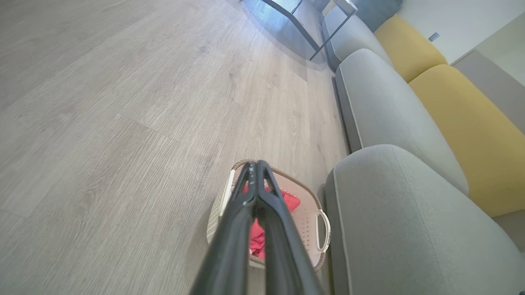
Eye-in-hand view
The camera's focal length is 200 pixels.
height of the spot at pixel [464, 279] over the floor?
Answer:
Approx. 34.4 centimetres.
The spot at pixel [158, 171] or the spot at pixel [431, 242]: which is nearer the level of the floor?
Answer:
The spot at pixel [158, 171].
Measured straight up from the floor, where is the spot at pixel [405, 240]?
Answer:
Approx. 28.0 centimetres.
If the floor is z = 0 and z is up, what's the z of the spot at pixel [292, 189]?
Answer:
Approx. 11.8 centimetres.
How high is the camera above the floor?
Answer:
Approx. 54.6 centimetres.
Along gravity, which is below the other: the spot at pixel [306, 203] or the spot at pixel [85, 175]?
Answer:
The spot at pixel [85, 175].
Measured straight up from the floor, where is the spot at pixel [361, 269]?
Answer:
Approx. 15.8 centimetres.
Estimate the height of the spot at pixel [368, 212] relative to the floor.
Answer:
Approx. 20.9 centimetres.
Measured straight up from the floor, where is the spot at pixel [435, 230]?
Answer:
Approx. 33.9 centimetres.
